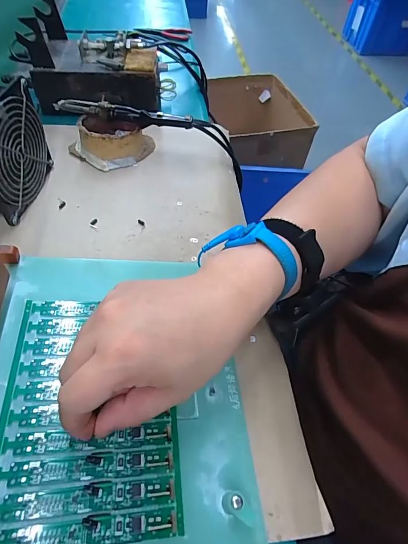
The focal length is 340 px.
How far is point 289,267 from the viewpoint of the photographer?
0.27 m

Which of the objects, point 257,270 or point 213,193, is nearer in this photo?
point 257,270

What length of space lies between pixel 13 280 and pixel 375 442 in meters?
0.32

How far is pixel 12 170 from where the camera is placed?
0.35 metres

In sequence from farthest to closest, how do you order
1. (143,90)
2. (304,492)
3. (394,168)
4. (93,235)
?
(143,90), (93,235), (394,168), (304,492)

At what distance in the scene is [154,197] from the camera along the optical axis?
415mm

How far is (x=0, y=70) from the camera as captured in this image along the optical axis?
649 mm

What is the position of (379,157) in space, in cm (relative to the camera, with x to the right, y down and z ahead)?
(16.5, -10.9, 31.7)

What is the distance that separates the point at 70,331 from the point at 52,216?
172 mm

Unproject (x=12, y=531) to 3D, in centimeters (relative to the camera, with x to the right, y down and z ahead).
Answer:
(-11.1, 14.8, 20.3)

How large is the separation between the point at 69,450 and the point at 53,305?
11.3 cm

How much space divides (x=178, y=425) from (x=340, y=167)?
28.1 centimetres

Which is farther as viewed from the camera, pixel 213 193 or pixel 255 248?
pixel 213 193

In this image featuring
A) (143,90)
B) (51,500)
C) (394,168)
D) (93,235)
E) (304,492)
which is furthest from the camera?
(143,90)

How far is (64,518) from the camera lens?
212 millimetres

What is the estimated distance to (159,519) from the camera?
0.732ft

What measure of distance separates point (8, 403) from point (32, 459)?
0.140 feet

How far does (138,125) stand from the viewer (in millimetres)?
431

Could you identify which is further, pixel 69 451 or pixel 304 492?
pixel 304 492

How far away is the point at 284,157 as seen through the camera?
4.038 ft

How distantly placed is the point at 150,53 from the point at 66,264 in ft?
1.20

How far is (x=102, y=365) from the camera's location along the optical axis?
0.19 m

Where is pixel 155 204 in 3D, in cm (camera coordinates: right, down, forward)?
(-6.1, -8.4, 40.9)
